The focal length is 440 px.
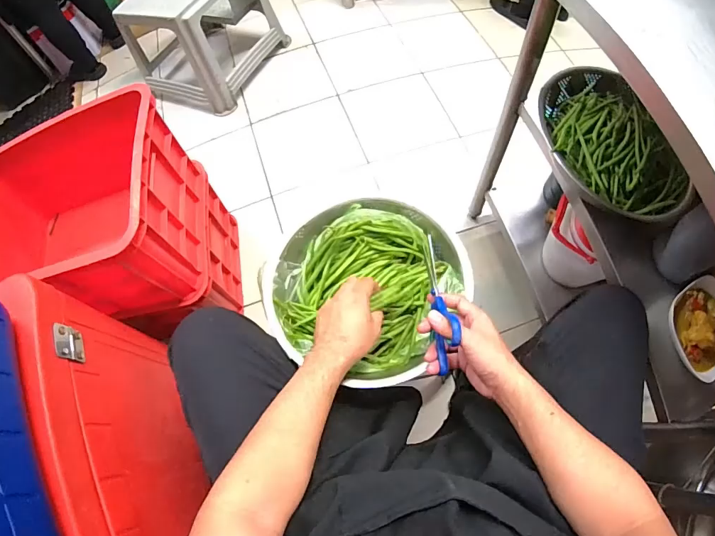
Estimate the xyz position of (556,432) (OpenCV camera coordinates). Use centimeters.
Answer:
(22.4, 17.9, 42.6)

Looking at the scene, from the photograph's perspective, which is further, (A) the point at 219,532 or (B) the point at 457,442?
(B) the point at 457,442

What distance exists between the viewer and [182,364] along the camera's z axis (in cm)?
54.0

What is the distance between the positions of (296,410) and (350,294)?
17.0 cm

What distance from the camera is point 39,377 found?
424mm

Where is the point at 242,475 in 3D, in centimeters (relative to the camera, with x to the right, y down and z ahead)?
(-11.9, 20.9, 39.7)

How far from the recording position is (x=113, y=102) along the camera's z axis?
94.7 cm

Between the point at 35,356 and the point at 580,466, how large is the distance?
0.660 meters

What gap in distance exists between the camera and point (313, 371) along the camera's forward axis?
0.525 m

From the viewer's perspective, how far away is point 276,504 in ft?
1.313

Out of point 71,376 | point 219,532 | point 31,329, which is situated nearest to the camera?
point 219,532

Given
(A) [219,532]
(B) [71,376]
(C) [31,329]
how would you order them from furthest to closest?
(B) [71,376] > (C) [31,329] > (A) [219,532]

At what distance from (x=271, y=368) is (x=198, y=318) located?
0.125 metres

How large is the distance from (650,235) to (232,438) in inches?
27.54

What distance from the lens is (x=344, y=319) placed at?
558 mm

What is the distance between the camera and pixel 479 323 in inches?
20.43

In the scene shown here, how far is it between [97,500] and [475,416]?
519 mm

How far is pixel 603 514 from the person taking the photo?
0.352 m

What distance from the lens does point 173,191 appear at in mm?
777

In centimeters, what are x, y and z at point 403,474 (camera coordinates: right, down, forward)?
(5.0, 22.2, 43.1)

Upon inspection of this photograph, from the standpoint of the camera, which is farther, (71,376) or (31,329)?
(71,376)

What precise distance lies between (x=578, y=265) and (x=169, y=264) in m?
0.786
